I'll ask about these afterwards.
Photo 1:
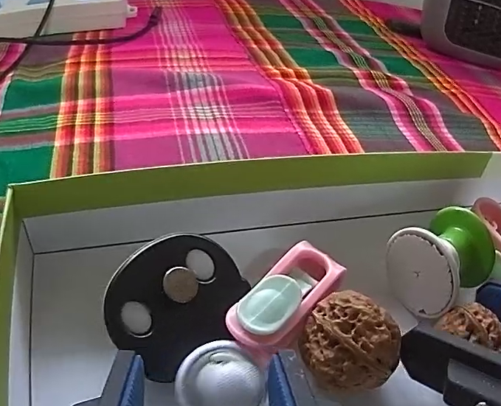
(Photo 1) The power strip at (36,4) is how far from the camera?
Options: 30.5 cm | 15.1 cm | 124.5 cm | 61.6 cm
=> 30.5 cm
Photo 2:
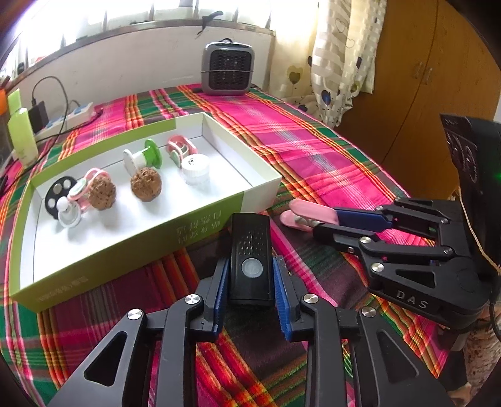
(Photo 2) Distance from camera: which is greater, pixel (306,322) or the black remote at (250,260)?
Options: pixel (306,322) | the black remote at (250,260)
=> the black remote at (250,260)
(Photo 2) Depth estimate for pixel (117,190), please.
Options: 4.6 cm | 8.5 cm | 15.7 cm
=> 15.7 cm
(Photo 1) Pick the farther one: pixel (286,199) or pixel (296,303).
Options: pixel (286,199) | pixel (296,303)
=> pixel (286,199)
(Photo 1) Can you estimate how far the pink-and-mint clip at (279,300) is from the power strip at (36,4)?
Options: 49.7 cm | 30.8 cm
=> 30.8 cm
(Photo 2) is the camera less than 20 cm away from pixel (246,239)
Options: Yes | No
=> Yes
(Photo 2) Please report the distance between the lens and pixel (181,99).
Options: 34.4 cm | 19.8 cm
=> 34.4 cm
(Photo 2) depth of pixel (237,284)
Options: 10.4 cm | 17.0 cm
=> 10.4 cm
